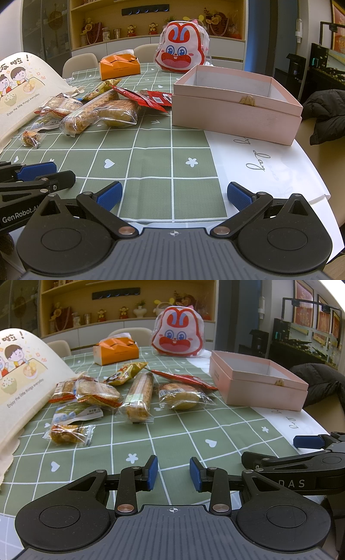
1. If I'm looking through this camera, how far away is the rabbit-faced pouch at pixel column 181, row 51 in inches? Roughly is fine.
20 inches
2. What depth would a depth sensor at the camera report for pixel column 118, row 135 in inches? Roughly is fine.
9 inches
3. Which is farther out, the green checked tablecloth at pixel column 150, row 150 or the orange tissue box at pixel column 119, row 69?
the orange tissue box
